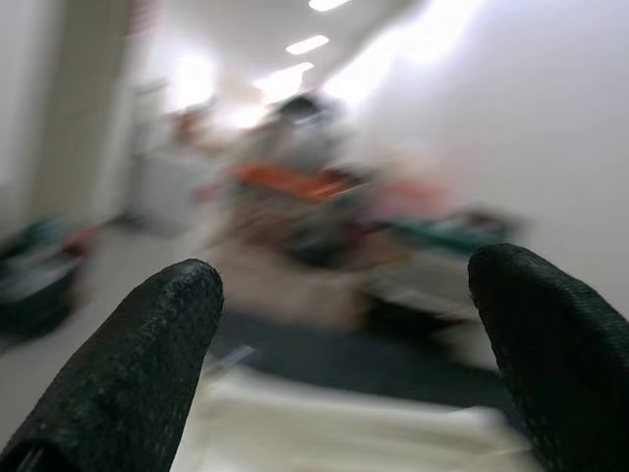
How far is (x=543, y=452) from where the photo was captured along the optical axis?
0.07 meters

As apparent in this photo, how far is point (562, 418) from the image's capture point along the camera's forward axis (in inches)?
2.60

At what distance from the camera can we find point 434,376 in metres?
0.81

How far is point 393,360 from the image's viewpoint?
830mm

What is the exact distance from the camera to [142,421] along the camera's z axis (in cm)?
6.1

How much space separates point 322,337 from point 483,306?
76.7 centimetres

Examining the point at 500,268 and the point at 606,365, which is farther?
the point at 500,268

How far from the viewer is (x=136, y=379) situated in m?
0.06

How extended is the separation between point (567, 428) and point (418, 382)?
778 millimetres

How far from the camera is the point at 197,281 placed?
0.285 feet

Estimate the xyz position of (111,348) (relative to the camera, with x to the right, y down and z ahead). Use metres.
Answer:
(-0.032, 0.017, 0.062)

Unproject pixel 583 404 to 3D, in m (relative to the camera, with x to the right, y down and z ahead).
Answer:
(0.041, 0.026, 0.062)

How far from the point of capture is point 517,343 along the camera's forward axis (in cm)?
8.0

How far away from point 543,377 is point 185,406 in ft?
0.22

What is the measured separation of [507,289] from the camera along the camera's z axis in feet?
0.28

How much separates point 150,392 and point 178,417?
1.2cm

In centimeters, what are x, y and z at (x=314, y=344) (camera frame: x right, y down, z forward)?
(-0.7, 21.4, 81.2)

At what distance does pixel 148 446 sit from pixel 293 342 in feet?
2.49

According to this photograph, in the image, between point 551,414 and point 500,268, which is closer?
point 551,414
